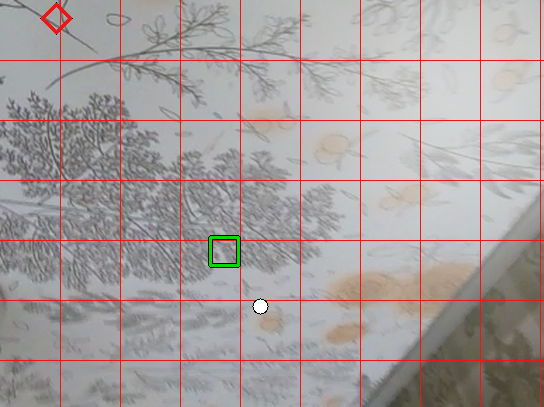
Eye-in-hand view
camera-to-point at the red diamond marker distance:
16 centimetres
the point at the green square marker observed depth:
25 centimetres
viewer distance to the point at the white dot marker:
28 centimetres
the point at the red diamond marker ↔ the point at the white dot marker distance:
17 centimetres
